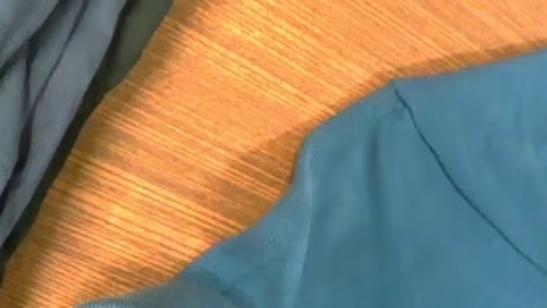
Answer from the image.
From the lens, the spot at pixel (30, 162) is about 0.175 meters away.
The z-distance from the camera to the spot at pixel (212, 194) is 0.268 meters.
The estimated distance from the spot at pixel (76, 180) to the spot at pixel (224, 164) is 0.064 meters.
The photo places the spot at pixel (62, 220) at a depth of 0.235 meters.
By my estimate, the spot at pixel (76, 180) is 0.239 meters from the camera.
